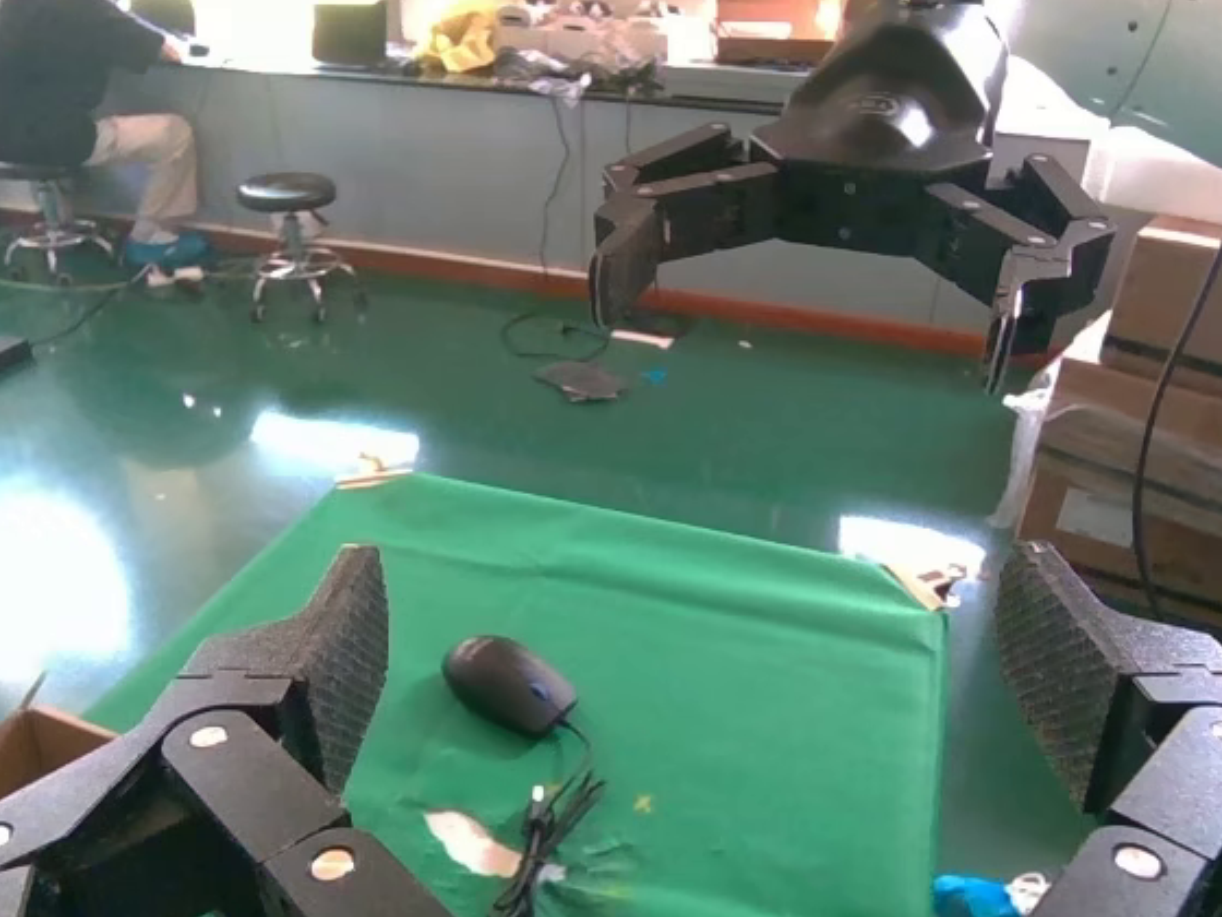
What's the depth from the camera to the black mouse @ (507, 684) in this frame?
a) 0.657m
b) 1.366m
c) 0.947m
a) 0.657m

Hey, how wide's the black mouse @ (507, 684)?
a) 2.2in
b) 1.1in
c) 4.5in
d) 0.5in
a) 2.2in

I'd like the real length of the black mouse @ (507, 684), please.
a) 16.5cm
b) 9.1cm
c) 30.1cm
b) 9.1cm

